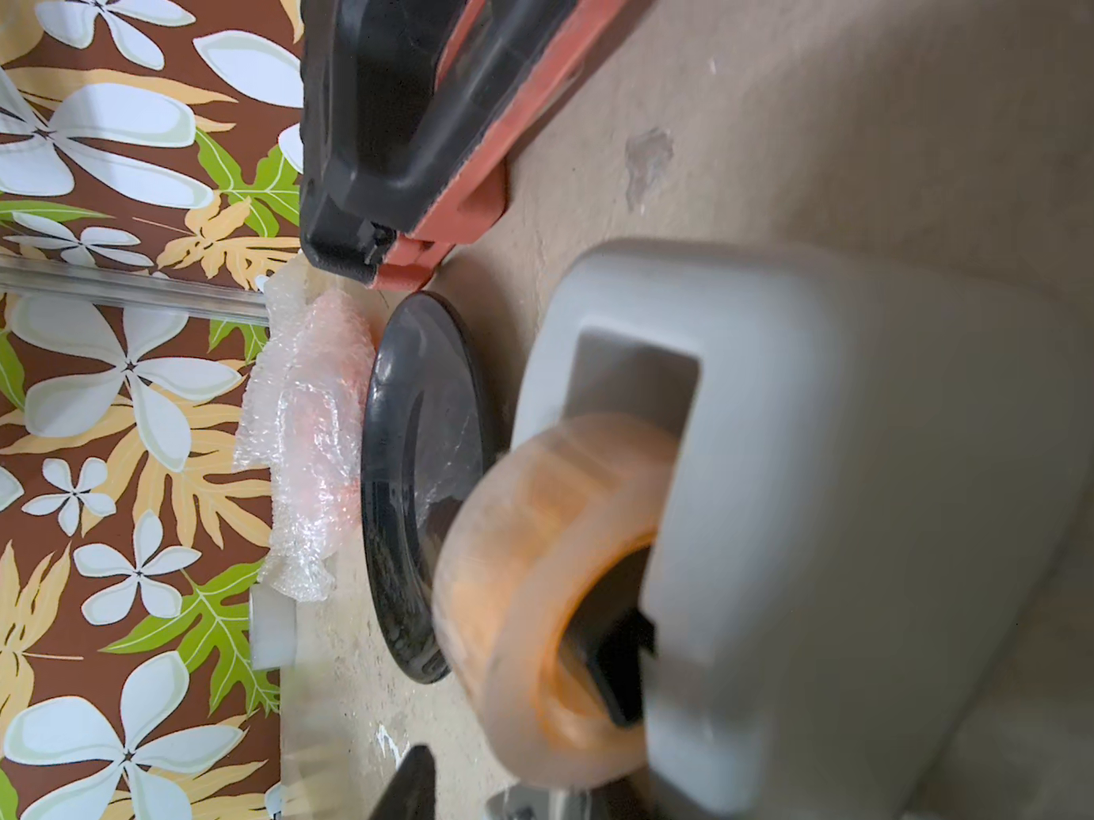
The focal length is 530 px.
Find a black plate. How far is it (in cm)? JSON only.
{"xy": [428, 422], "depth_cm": 23.8}
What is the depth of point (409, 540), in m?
0.251
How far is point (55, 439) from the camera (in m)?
0.713
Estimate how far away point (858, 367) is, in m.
0.048
